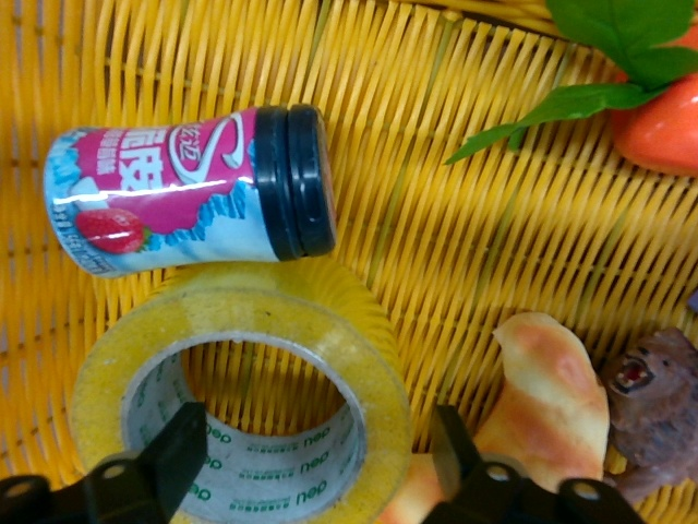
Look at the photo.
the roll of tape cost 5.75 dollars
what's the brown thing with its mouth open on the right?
a toy animal, maybe a bear

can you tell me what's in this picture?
a yellow woven surface holds a small pink and blue container with a strawberry on it, a roll of tape, a bread-like item, a brown toy animal and an orange item with green leaves, with black gripper fingers at the bottom.

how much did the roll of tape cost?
5.75 dollars

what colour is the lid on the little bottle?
black

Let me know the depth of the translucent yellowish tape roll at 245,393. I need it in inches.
7.6

